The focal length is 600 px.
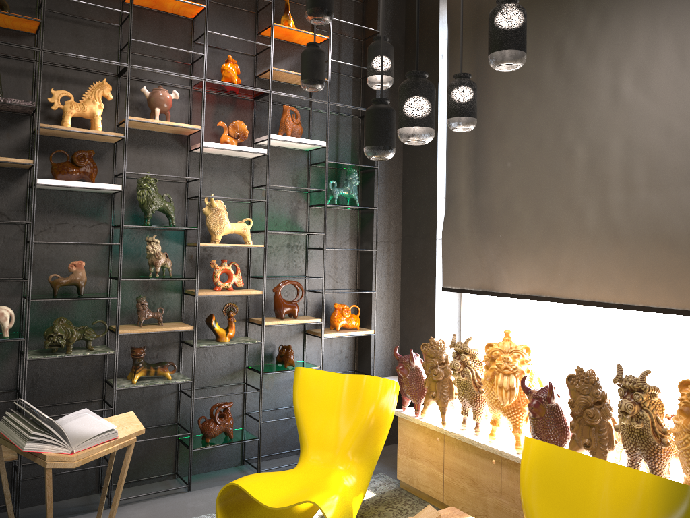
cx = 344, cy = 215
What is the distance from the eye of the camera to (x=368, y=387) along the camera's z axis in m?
3.37

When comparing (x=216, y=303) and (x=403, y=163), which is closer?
(x=216, y=303)

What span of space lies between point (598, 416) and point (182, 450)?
278 centimetres

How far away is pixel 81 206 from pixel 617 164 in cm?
332

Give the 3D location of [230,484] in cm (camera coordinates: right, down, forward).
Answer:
(-57, 134, 298)

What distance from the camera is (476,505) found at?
11.3 ft

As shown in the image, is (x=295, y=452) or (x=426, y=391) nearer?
(x=426, y=391)

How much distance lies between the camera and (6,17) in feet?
11.4

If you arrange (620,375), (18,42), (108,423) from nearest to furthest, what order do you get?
(620,375), (108,423), (18,42)

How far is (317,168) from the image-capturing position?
485cm

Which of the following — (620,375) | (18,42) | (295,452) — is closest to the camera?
(620,375)

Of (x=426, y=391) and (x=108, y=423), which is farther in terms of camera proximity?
(x=426, y=391)

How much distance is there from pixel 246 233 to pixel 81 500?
77.9 inches

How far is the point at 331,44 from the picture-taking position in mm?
4644

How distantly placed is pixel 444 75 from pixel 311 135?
1179 millimetres

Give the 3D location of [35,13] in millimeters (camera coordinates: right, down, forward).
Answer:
(-1941, -1269, 3737)

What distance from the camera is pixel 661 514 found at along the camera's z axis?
190 cm

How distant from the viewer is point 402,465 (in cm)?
398

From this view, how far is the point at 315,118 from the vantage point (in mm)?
4860

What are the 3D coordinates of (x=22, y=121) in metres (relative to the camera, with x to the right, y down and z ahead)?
(-1.99, -0.58, 3.68)

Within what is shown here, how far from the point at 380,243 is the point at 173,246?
5.53 ft

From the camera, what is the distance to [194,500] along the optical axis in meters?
3.77

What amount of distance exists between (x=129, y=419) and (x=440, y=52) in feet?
11.4
